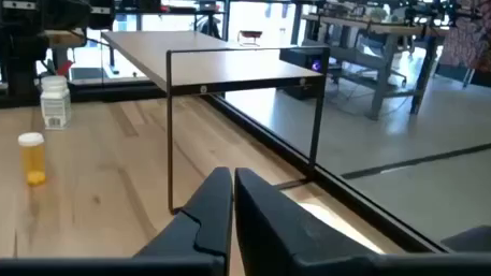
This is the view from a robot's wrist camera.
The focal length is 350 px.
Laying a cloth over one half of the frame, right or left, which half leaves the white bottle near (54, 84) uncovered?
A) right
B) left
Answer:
A
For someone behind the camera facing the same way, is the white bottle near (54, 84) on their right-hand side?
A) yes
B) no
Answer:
B
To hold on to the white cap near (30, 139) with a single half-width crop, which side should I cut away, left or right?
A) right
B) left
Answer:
A
